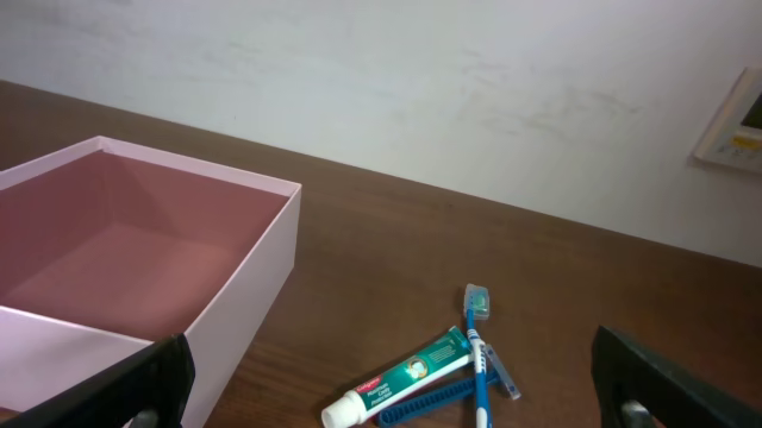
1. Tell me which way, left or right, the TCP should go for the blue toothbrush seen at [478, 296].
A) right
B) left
A
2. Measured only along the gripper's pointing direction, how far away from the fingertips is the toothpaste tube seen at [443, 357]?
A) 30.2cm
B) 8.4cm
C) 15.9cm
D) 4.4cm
C
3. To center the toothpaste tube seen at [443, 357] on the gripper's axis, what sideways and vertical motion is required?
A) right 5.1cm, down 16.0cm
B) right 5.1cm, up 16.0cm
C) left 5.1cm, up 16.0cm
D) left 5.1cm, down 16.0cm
A
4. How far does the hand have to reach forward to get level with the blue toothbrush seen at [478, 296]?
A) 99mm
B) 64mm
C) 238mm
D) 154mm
C
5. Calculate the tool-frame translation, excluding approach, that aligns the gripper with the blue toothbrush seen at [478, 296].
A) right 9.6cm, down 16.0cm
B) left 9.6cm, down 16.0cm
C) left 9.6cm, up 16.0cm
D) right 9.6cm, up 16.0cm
A
